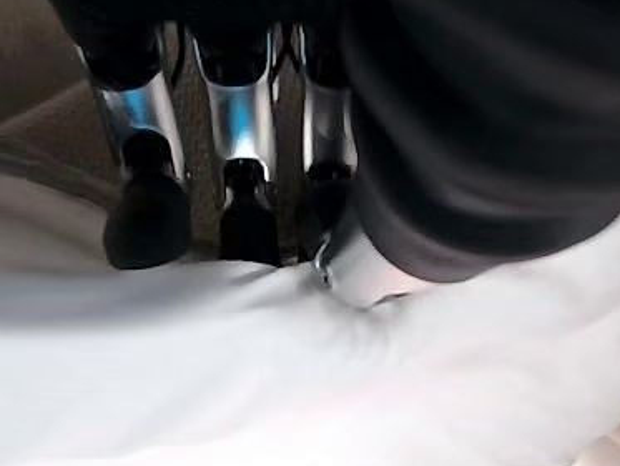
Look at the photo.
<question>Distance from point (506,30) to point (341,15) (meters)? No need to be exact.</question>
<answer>0.03 m or so.</answer>
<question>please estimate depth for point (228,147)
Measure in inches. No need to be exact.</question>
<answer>Somewhere near 6 in.</answer>
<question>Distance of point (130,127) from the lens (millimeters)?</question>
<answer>Point (130,127) sits about 129 mm away.</answer>
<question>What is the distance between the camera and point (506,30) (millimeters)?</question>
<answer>The depth is 70 mm.</answer>
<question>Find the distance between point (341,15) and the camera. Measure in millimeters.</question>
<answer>I'd estimate 91 mm.</answer>
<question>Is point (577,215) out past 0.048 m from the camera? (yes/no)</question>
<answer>Yes.</answer>
